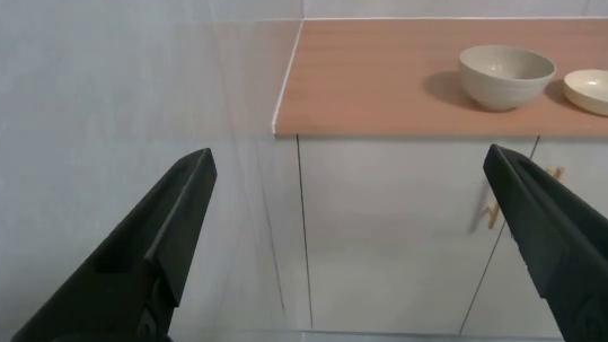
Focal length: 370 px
<question>Estimate how far from the lens point (x=159, y=44) is. Use mm.</question>
<answer>224 millimeters</answer>
<question>Quick check: how far is point (x=591, y=141) from point (x=546, y=159) (mm)?</question>
<answer>68 millimeters</answer>
<question>Can you tell how far point (x=370, y=111) is from the camera (mm)?</question>
<answer>562 millimeters</answer>
